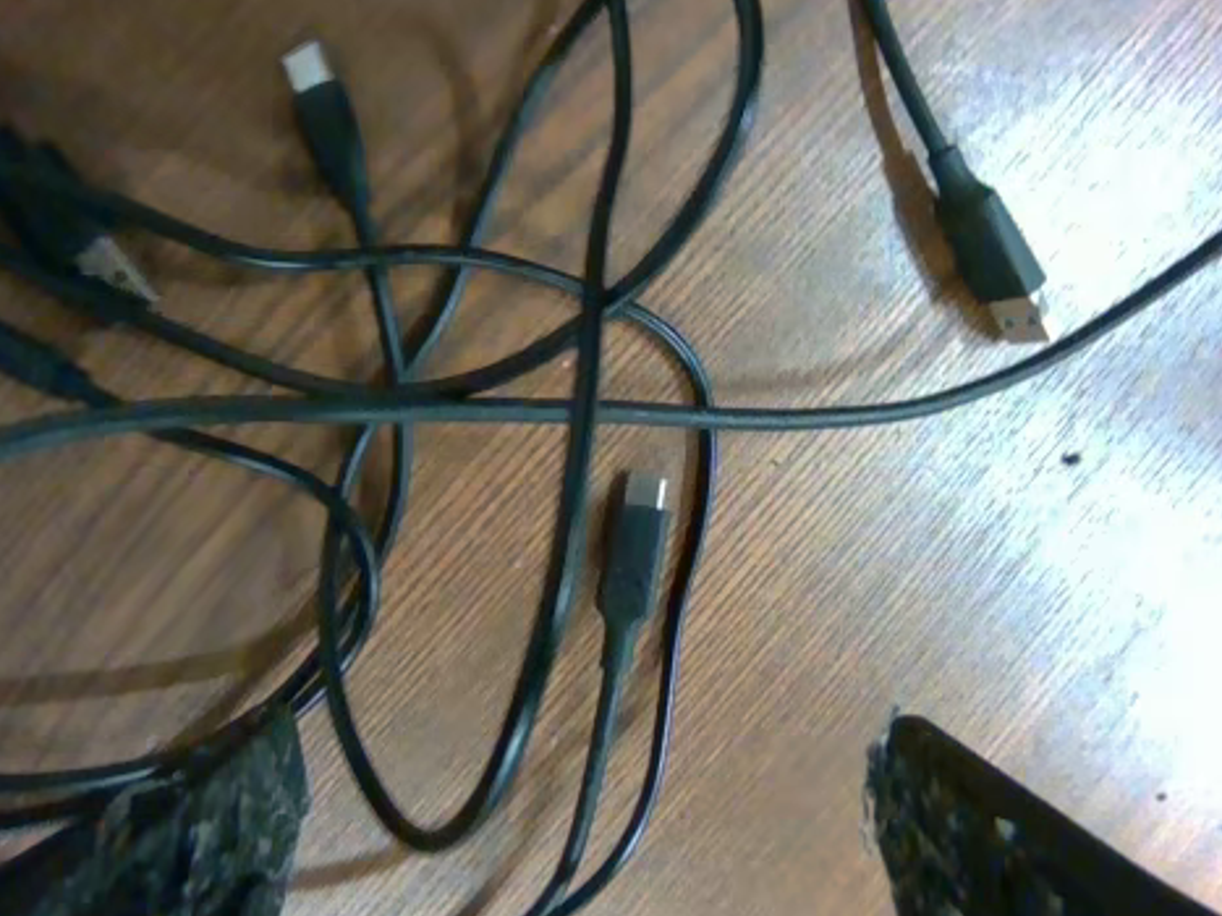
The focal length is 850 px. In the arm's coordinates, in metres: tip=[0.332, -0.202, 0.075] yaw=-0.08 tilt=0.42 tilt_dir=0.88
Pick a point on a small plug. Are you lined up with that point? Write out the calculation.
Small plug: at (1000, 268)
Where the gripper would land: (502, 571)
Gap right in the picture ≈ 0.111 m
Gap up in the picture ≈ 0.064 m
Picture right, in the arm's axes = (cos(yaw), sin(yaw)) = (cos(-0.08), sin(-0.08)) = (0.997, -0.080)
Picture up, in the arm's axes = (-sin(yaw), cos(yaw)) = (0.080, 0.997)
Move = gap right * picture right + gap up * picture up = 0.111 * (0.997, -0.080) + 0.064 * (0.080, 0.997) = (0.116, 0.055) m
Target = tip + move = (0.332, -0.202) + (0.116, 0.055) = (0.448, -0.147) m
Distance to move = sqrt(0.116^2 + 0.055^2) = 0.128 m
Lined up (within 0.02 m)? 0.128 >= 0.02, so no
